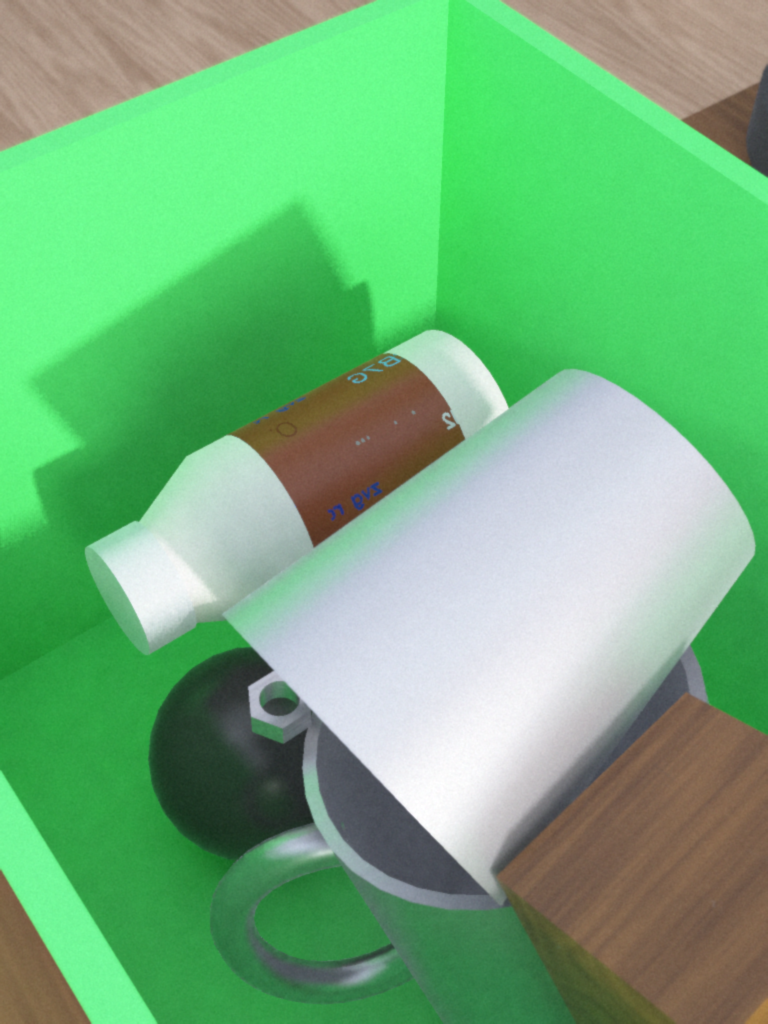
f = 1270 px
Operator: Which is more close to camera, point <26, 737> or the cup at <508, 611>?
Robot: cup at <508, 611>
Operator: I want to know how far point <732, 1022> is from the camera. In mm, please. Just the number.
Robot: 177
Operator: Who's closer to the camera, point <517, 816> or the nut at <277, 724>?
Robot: point <517, 816>
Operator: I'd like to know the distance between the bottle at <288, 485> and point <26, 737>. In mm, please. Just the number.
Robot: 132
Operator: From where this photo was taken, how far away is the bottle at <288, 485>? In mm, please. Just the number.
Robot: 303
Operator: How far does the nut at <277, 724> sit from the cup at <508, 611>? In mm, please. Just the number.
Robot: 78
